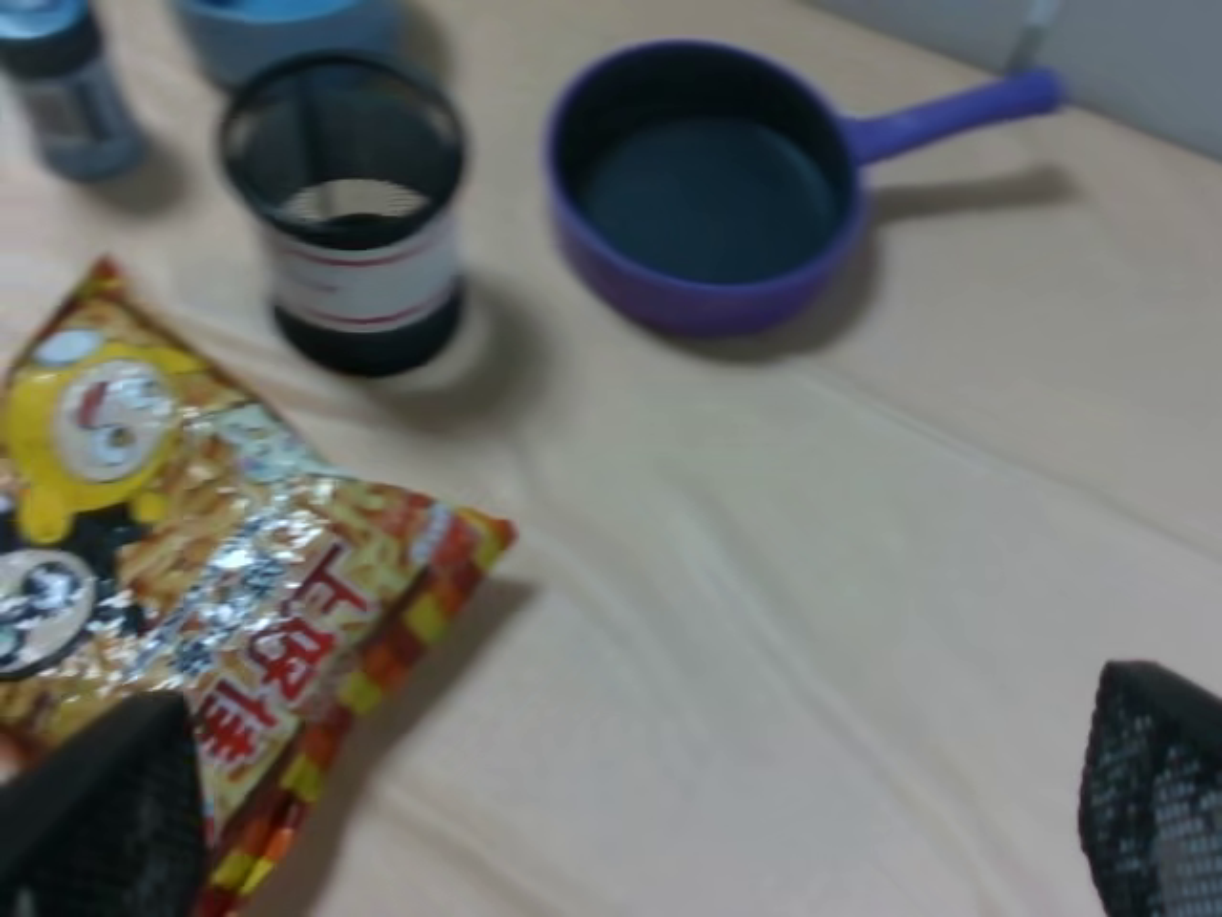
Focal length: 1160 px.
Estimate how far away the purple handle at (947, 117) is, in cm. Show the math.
Actual size ≈ 10.1 cm
Opposite edges: (850, 143), (1062, 87)
Size in pixels = sqrt((1062 - 850)^2 + (143 - 87)^2) = 219 px
Depth = focal length * actual size / size in pixels = 1160 * 10.1 / 219 = 53.5 cm
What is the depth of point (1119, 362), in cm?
53.2
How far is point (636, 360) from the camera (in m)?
0.51
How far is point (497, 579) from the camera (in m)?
0.45
